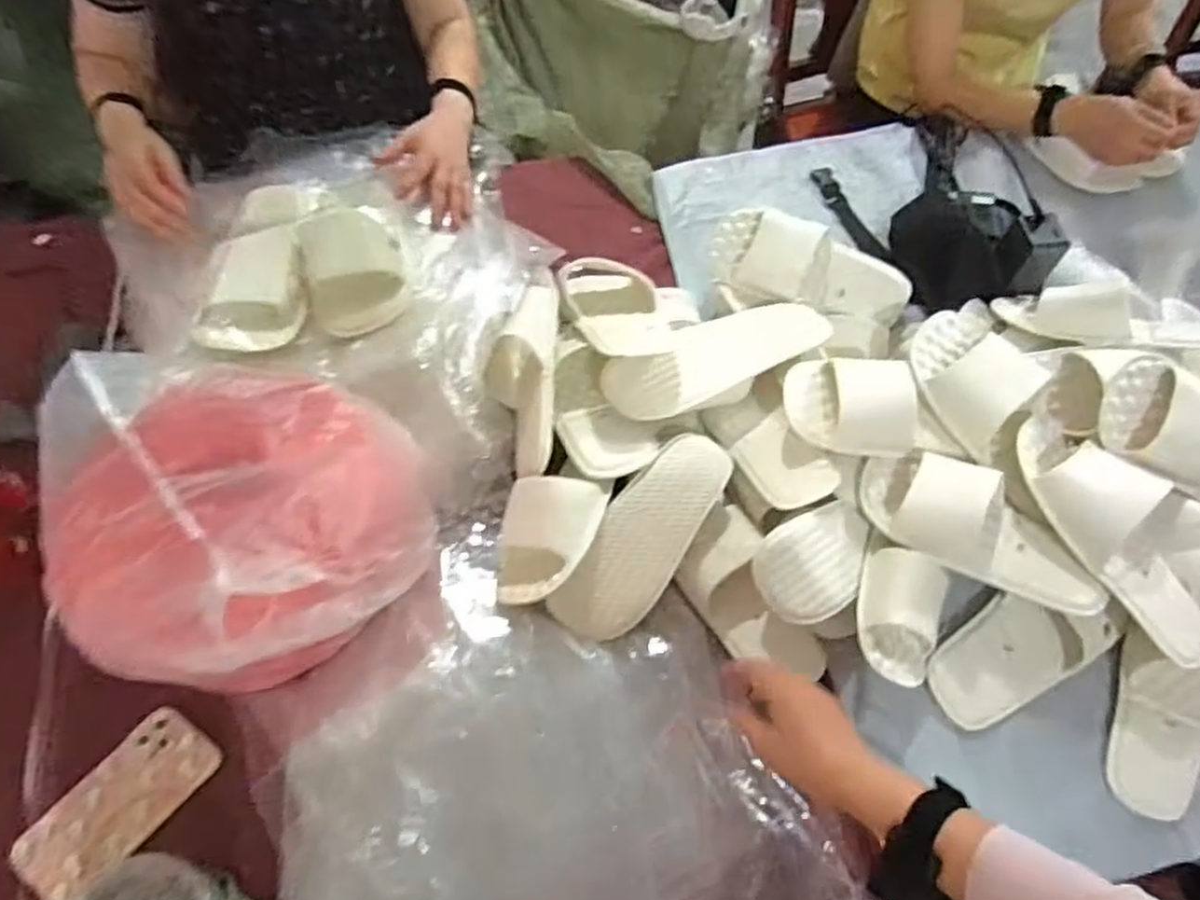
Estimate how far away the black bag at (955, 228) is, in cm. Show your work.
Opposite edges: (916, 121), (1032, 295)
Real span ≈ 26.6 cm
Span in pixels = √((1032 - 916)² + (295 - 121)²) = 209 px
Focal length ≈ 710 px
Distance = focal length · real span / span in pixels = 710 · 26.6 / 209 = 90.4 cm
